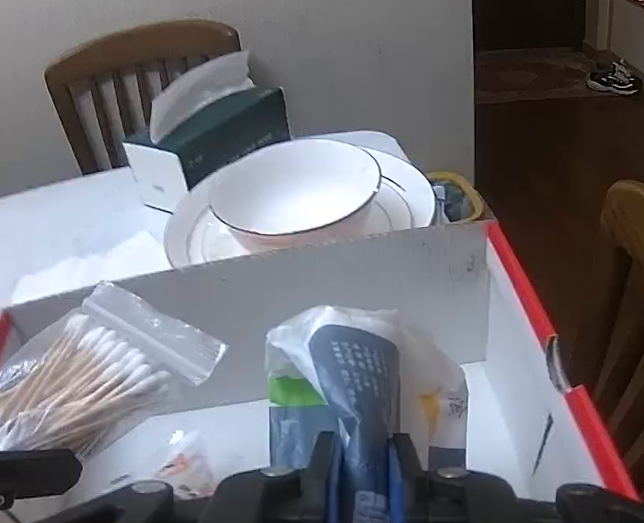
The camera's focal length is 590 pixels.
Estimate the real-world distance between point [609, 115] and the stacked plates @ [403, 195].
In the real scene, point [609, 115] and the stacked plates @ [403, 195] are separated by 87.4 in, point to point.
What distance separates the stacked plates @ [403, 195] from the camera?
The distance from the camera to the stacked plates @ [403, 195] is 17.2 in.
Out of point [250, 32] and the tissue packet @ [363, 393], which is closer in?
In this photo, of point [250, 32] and the tissue packet @ [363, 393], the one closer to the camera is the tissue packet @ [363, 393].
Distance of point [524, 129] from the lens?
The range from the camera to point [524, 129] is 87.0 in.
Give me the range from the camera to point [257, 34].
The depth at point [257, 34] is 46.7 in.
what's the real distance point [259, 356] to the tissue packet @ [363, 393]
The actual distance between point [259, 356] and the tissue packet @ [363, 393] is close to 8.2 in.
